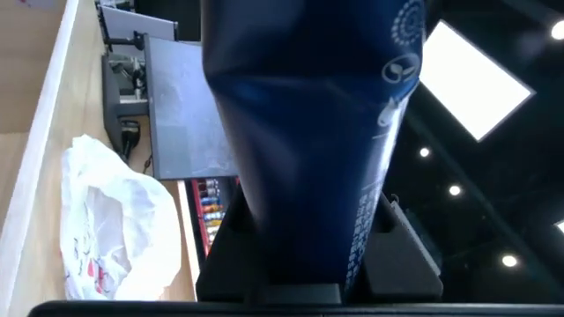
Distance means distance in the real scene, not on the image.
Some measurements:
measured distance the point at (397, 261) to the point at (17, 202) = 36cm
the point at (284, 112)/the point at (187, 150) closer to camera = The point at (284, 112)
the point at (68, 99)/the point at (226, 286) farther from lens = The point at (68, 99)
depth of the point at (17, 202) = 29cm
